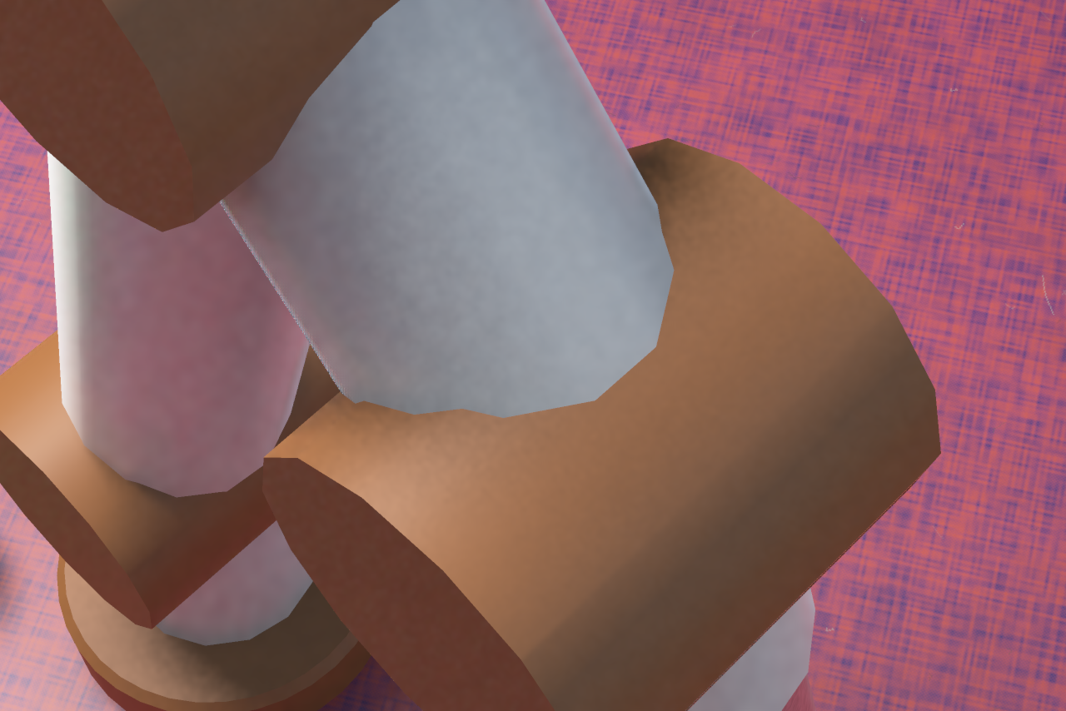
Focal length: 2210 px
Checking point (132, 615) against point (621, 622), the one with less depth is point (621, 622).
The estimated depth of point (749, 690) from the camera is 52.1cm.
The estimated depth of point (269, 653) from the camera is 90.1cm.
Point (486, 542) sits 44.4cm from the camera.
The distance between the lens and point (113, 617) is 91.1cm.
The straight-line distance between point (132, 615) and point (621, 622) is 40.4cm.
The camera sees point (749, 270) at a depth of 47.4cm.
